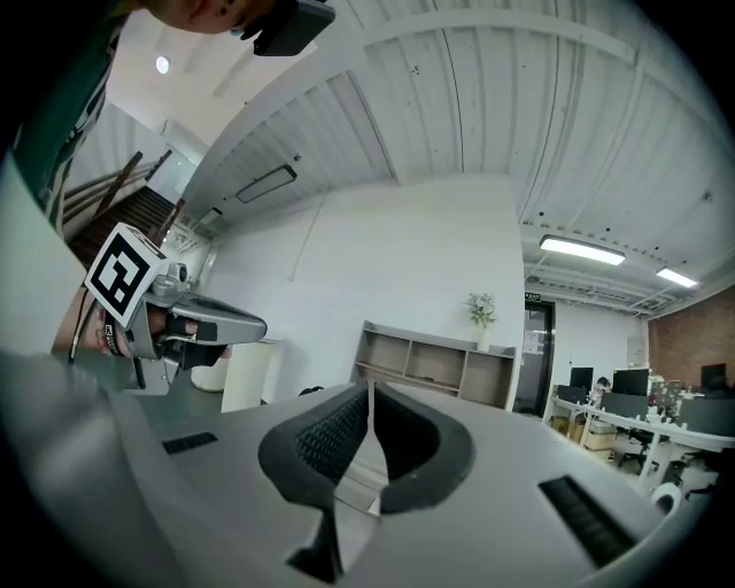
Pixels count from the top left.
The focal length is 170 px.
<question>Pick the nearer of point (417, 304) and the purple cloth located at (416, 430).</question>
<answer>I don't see a purple cloth.</answer>
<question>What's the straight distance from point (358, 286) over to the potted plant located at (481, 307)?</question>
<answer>approx. 0.88 m</answer>
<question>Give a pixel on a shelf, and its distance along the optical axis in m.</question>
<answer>(434, 365), 1.01 m</answer>
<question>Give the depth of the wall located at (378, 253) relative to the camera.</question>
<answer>approx. 1.40 m</answer>
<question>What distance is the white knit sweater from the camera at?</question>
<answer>I can't spot any white knit sweater.</answer>
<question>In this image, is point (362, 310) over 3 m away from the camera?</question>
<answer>no</answer>
